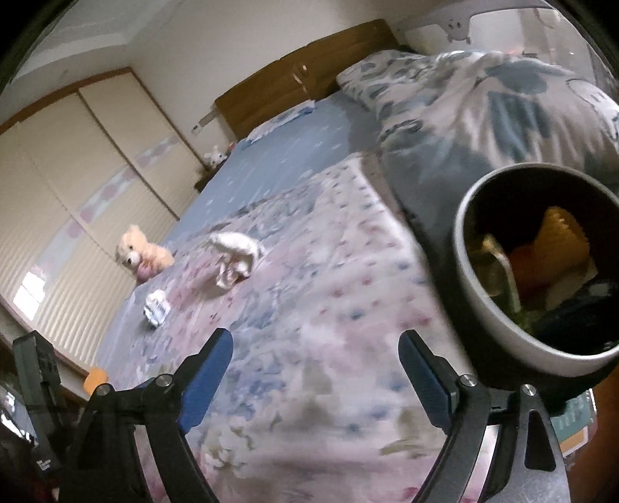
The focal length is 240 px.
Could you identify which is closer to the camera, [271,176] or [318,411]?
[318,411]

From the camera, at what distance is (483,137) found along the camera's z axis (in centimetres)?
22.1

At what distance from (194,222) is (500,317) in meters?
1.082

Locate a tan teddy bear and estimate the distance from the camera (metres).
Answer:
[142,252], 0.588 metres

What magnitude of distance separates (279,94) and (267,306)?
2191mm

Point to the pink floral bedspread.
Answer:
(308, 349)

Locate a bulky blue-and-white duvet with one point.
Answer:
(483, 103)

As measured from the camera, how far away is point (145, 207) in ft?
5.396

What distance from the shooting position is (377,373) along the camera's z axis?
0.136 metres

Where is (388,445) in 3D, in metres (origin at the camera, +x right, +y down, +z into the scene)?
(0.045, 0.109, 0.098)

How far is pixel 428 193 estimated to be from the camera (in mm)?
261

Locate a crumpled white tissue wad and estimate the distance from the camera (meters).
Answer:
[236,257], 0.290 meters

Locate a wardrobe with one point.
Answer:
(75, 173)

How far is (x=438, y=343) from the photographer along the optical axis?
5.01 inches

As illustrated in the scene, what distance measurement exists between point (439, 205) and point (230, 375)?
0.288 metres

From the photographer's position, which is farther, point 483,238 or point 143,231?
point 143,231

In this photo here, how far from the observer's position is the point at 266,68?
1673 mm

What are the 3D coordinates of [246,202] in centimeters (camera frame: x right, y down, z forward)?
(-21.4, -16.6, 78.6)

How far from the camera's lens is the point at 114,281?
4.014 ft

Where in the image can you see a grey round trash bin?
(483, 310)

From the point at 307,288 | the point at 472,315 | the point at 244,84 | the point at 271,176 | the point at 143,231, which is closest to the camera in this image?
the point at 472,315

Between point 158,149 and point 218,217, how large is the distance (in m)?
1.779

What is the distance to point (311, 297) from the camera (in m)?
0.217
